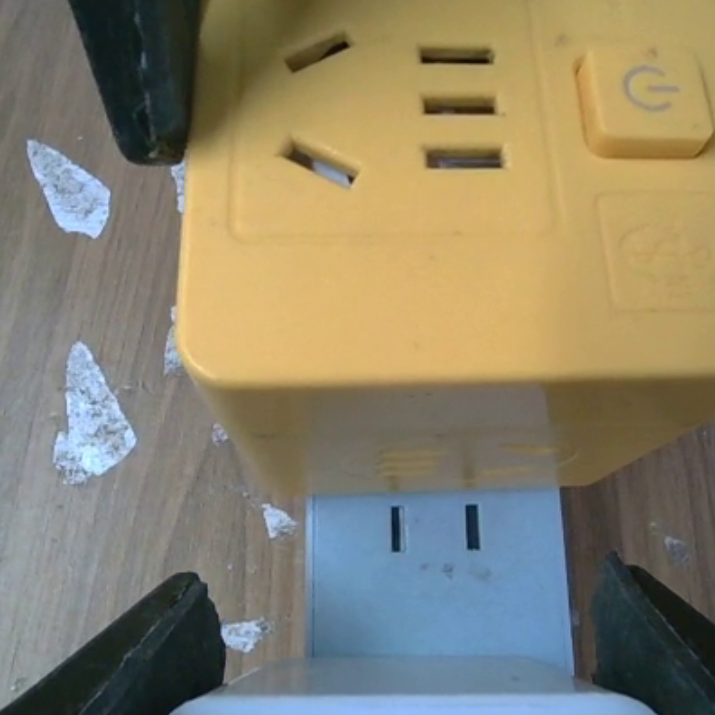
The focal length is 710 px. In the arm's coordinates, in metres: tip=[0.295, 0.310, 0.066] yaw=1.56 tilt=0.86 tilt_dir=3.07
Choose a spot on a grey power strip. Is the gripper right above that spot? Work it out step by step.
Grey power strip: at (414, 573)
Going straight down, the gripper lands at: (398, 620)
Error right in the picture ≈ 0.003 m
Error up in the picture ≈ 0.008 m
Picture right, in the arm's axes = (cos(yaw), sin(yaw)) = (cos(1.56), sin(1.56)) = (0.011, 1.000)
Picture up, in the arm's axes = (-sin(yaw), cos(yaw)) = (-1.000, 0.011)
Move = error right × picture right + error up × picture up = 0.003 × (0.011, 1.000) + 0.008 × (-1.000, 0.011) = (-0.008, 0.003) m
New position = tip + move = (0.295, 0.310) + (-0.008, 0.003) = (0.287, 0.313) m
Length of the move = √((-0.008)² + 0.003²) = 0.009 m
Lined up (within 0.02 m)? 0.009 < 0.02, so yes
